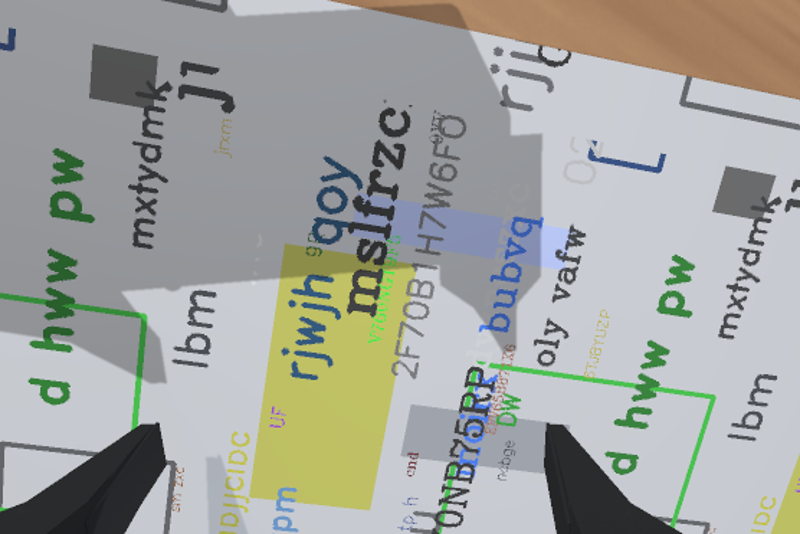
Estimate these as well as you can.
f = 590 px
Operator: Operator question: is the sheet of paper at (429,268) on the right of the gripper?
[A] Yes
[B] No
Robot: [A]
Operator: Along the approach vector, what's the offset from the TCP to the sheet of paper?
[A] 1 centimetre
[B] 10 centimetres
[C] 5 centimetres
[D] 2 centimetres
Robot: [D]
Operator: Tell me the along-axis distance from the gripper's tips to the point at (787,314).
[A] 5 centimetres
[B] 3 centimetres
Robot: [B]
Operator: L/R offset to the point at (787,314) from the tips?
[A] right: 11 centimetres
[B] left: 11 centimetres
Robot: [A]
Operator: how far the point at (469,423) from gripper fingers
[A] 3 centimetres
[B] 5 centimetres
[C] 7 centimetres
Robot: [A]
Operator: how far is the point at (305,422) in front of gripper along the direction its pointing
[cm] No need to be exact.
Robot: 2 centimetres
